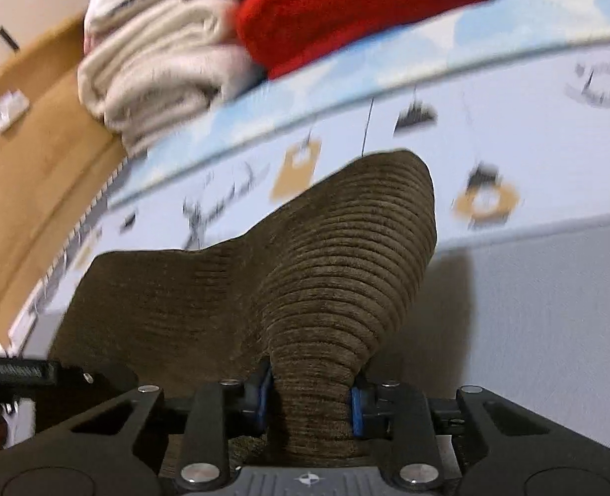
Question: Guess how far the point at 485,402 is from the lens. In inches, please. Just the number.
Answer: 3.1

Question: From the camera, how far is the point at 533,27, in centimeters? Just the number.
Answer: 44.9

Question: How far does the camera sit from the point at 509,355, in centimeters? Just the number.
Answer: 21.2

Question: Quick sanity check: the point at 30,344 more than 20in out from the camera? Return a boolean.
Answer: True

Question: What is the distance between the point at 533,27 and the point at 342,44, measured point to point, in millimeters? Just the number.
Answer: 416

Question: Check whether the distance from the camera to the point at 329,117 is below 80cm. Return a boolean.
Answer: True

